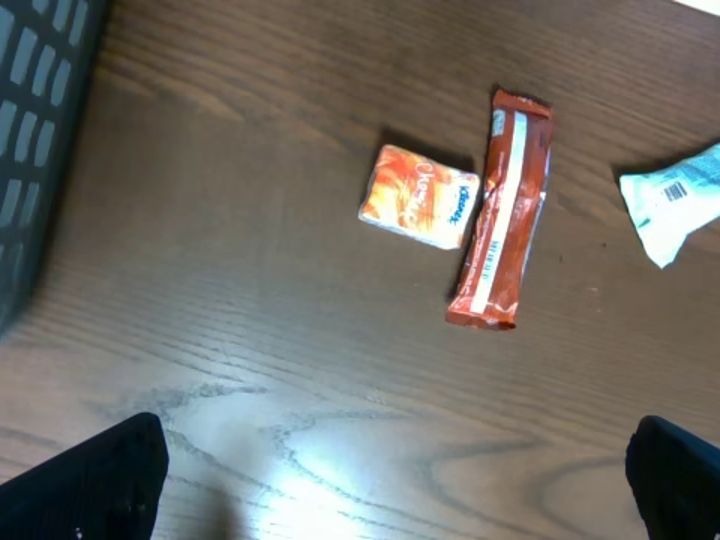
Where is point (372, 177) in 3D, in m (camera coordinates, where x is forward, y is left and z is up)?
(0.329, -0.009, 0.062)

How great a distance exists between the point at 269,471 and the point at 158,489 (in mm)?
285

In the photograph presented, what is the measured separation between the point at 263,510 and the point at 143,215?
233 mm

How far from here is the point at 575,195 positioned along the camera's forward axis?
14.55 inches

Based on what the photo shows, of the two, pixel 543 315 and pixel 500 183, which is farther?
pixel 543 315

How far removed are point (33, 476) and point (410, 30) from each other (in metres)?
0.36

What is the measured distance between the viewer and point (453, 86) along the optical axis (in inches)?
14.13

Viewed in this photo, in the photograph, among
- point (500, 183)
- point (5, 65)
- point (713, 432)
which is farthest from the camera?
point (713, 432)

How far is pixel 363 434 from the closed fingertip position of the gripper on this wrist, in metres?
0.29

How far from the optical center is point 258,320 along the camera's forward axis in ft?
1.18

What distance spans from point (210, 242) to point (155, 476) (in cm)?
26.8

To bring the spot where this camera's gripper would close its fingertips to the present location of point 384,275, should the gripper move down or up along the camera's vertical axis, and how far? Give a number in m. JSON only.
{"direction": "up", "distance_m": 0.030}

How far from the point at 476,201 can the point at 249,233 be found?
0.17 metres

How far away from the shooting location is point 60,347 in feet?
1.16

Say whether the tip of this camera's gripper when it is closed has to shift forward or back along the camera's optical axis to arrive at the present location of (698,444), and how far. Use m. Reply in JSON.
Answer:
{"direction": "back", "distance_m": 0.020}

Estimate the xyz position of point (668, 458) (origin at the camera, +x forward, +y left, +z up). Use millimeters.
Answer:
(79, -53, -32)

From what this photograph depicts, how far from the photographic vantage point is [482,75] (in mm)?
360

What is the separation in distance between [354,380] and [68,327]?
0.20m

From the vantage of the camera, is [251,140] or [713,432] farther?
[713,432]

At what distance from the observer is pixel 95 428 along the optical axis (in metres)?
0.36

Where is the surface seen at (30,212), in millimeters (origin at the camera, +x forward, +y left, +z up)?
(313, 202, 36)

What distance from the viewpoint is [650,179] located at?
0.36 meters

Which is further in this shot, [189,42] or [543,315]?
[543,315]

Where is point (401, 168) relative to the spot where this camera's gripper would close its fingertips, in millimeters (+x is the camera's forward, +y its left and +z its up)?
(234, -23, 102)

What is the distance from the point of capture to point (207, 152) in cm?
35.1

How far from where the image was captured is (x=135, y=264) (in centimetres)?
35.2

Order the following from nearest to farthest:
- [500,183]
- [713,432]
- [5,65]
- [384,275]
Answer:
[5,65], [500,183], [384,275], [713,432]
